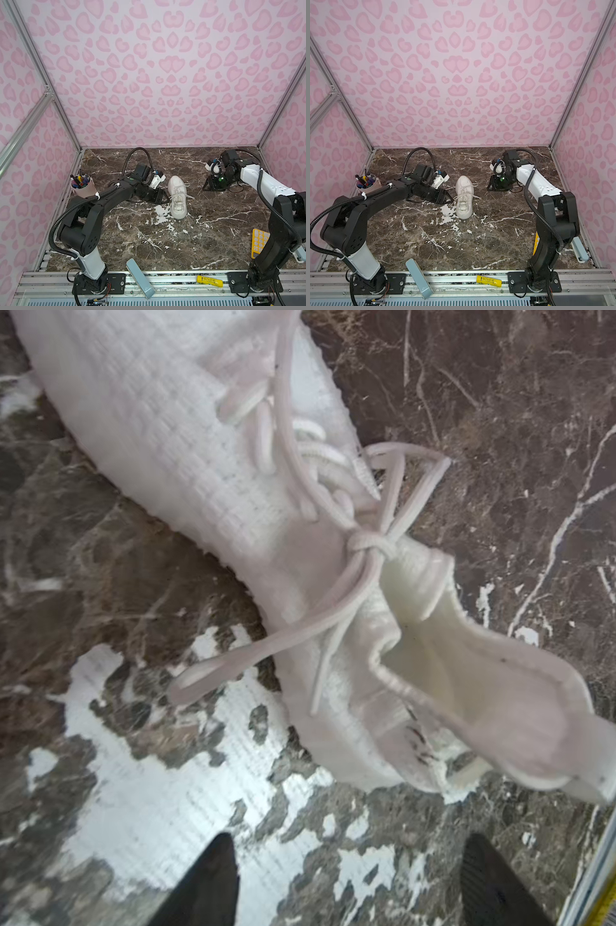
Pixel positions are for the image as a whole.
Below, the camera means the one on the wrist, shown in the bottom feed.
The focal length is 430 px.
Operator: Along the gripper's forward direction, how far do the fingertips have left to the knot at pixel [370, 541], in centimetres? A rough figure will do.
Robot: 6 centimetres
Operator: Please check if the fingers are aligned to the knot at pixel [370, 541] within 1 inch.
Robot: no
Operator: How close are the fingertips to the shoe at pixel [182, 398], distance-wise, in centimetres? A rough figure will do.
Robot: 12 centimetres
